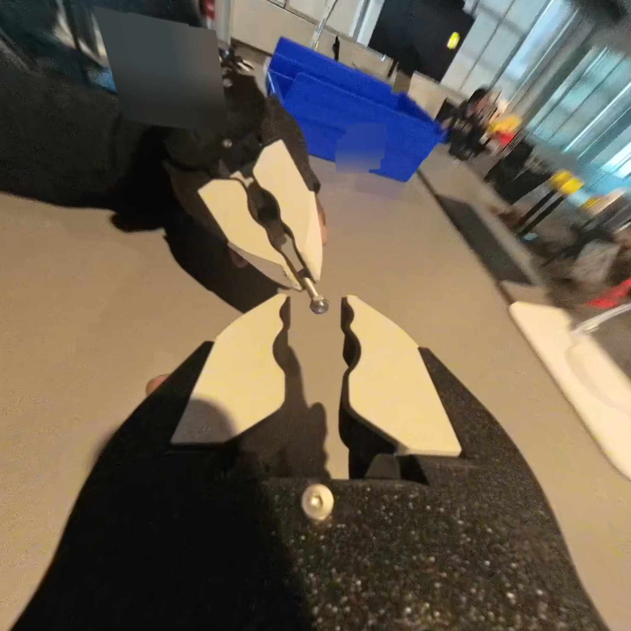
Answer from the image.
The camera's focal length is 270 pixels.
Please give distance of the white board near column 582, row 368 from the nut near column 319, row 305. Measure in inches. Roughly 15.2 in.
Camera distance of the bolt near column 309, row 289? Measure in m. Somewhere near 0.162 m.
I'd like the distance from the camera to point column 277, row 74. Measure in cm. The depth is 50.2 cm.
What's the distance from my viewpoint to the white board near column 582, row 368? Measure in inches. Maybe 13.0 in.
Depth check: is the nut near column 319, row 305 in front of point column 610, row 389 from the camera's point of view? yes
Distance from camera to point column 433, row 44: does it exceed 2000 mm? yes
